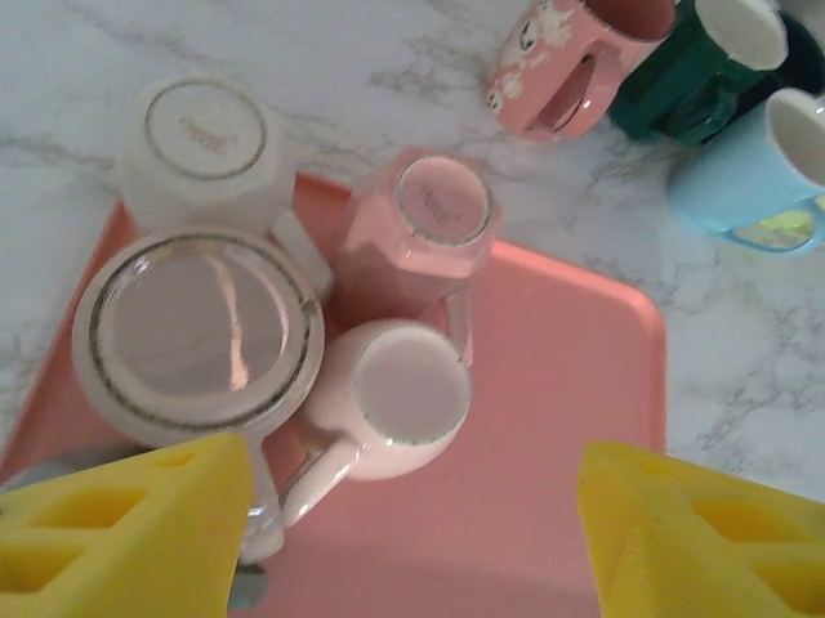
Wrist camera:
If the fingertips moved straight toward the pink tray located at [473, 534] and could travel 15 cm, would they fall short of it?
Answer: Yes.
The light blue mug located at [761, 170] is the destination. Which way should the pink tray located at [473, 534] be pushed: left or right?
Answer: right
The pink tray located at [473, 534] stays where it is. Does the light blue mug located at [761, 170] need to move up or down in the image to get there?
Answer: down
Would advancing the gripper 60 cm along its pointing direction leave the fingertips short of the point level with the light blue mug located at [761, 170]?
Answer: No.
